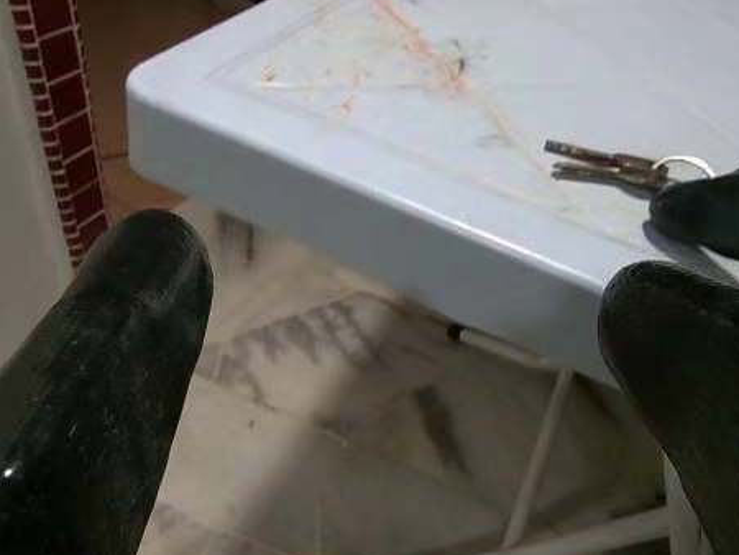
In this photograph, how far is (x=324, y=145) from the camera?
0.850 feet

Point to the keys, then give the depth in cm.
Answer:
(613, 165), 27.3 cm

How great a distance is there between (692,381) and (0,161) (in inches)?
30.17

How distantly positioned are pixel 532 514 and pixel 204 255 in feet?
2.634

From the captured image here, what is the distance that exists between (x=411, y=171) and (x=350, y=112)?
4.6 cm

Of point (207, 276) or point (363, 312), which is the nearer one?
point (207, 276)

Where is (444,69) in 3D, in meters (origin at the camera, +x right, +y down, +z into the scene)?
(0.036, -0.103, 0.321)

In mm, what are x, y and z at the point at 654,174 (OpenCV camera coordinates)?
(116, -42, 269)

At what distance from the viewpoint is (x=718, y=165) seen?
0.289 metres

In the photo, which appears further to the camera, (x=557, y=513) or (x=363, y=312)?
(x=363, y=312)

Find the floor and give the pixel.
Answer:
[334, 419]

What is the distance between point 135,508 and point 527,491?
0.808 metres

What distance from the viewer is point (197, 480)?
900mm

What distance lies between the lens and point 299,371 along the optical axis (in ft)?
3.372

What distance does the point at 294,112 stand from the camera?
0.896 ft

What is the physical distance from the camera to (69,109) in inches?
28.02

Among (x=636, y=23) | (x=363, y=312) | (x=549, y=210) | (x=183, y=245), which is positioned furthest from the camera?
(x=363, y=312)

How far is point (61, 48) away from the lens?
0.666 metres

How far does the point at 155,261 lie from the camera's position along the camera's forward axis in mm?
84
